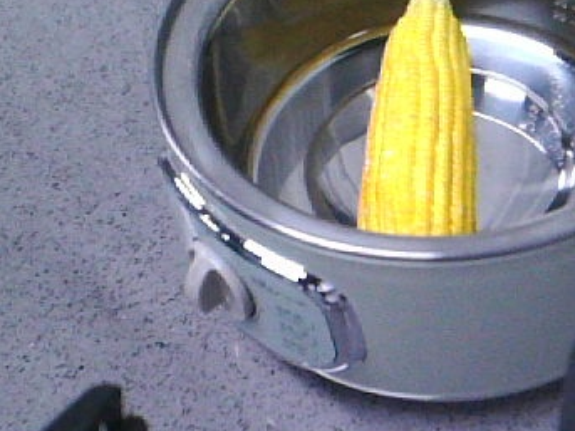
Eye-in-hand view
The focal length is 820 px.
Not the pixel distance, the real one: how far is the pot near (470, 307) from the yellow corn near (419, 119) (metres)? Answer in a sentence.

The vector from the pot near (470, 307) to the yellow corn near (419, 119) has a length of 0.103m.

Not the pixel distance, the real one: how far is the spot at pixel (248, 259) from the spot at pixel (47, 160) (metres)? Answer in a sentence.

The vector from the spot at pixel (248, 259) to the spot at pixel (47, 160) has a length of 0.253m.

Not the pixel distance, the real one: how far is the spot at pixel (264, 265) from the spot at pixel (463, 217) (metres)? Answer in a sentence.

The vector from the spot at pixel (264, 265) to the spot at pixel (463, 217) has a length of 0.089m.

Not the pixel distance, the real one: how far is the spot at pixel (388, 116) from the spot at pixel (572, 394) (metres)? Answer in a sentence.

The vector from the spot at pixel (388, 116) to the spot at pixel (572, 394) has a length of 0.273m.

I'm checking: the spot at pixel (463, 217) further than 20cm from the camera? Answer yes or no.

yes

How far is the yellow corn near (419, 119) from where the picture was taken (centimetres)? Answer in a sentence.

From where the picture was taken, the yellow corn near (419, 119) is about 36.1cm away.

